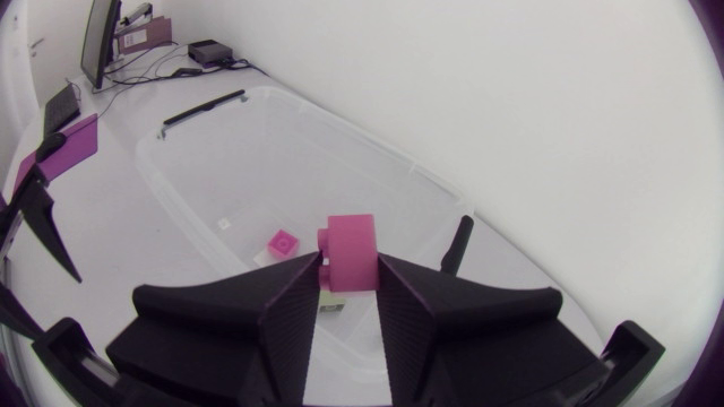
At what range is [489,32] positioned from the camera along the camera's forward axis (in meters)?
0.32

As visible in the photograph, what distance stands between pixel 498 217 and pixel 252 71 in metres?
0.84

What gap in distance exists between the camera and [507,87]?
34.9 centimetres

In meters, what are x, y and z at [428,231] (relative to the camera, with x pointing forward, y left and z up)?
(0.260, -0.080, -0.043)

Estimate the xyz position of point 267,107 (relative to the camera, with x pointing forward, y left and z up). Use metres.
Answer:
(0.302, 0.106, 0.104)

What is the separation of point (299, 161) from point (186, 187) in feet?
0.47

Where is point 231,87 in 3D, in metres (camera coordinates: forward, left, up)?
(0.652, 0.352, 0.301)

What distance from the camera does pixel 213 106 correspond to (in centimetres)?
23.9

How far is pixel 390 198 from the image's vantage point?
269 mm

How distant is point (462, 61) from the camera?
38.1cm

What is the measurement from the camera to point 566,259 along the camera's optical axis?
37.5cm

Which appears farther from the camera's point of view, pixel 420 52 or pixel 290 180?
pixel 420 52

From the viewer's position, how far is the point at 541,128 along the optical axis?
1.102 ft

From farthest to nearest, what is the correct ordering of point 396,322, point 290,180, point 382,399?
point 290,180
point 382,399
point 396,322

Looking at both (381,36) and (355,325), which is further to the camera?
(381,36)

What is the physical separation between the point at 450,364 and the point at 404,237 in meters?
0.25

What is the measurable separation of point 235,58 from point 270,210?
0.81 metres

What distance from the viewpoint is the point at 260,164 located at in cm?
34.6

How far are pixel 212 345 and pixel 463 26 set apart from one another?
1.606 ft

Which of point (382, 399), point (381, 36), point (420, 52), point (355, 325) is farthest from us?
point (381, 36)

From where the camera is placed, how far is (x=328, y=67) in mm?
589

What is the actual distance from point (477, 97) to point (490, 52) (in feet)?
0.28
